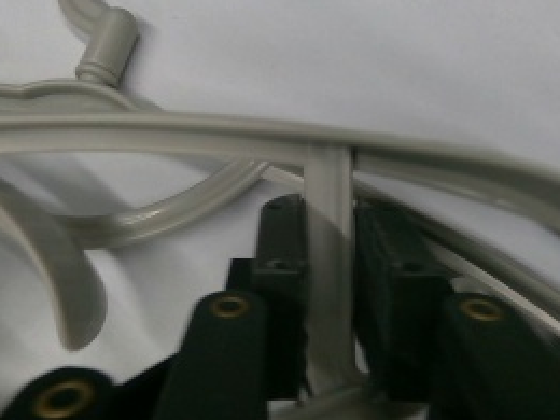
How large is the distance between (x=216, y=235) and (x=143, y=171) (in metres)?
0.039

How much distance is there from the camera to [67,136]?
94mm

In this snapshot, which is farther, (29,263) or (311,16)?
(311,16)

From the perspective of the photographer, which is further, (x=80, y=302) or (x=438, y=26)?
(x=438, y=26)

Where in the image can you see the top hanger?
[149,134]

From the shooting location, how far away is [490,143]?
0.142 meters

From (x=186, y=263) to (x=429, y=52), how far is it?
0.337ft

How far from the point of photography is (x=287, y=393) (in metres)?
0.071

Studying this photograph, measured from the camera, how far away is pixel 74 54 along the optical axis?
162 millimetres

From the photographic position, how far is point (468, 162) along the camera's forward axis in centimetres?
8.8

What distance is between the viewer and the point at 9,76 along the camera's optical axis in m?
0.162

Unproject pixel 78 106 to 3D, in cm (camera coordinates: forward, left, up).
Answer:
(13.9, 6.0, 3.1)

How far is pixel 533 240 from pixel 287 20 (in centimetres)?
10.5

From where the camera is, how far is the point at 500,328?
0.064 metres

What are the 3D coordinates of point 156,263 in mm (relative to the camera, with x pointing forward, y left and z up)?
(132, 35, -15)

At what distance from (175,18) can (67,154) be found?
0.061 m

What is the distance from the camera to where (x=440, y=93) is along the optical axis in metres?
0.147

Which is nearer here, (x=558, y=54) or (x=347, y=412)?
(x=347, y=412)
